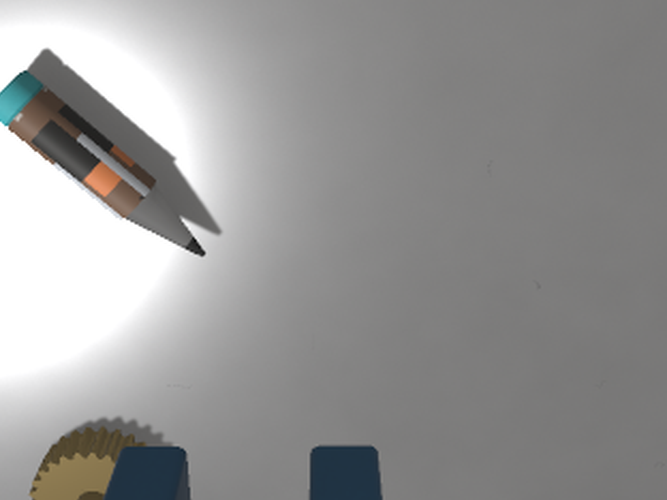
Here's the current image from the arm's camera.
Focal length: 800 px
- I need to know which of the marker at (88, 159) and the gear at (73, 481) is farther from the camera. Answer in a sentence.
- Between the marker at (88, 159) and the gear at (73, 481), the one lying at greater depth is the gear.
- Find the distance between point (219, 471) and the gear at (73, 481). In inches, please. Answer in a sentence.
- The Euclidean distance from point (219, 471) to the gear at (73, 481) measures 2.2in.
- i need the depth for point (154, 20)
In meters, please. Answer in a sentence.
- The estimated depth of point (154, 20) from the camera is 0.253m.
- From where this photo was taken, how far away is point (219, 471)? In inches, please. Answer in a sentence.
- Along the camera's viewing axis, point (219, 471) is 13.3in out.
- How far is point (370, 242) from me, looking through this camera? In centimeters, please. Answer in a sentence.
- The range from the camera to point (370, 242) is 29.0cm.
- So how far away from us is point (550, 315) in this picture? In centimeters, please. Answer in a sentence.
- The camera sees point (550, 315) at a depth of 30.4cm.
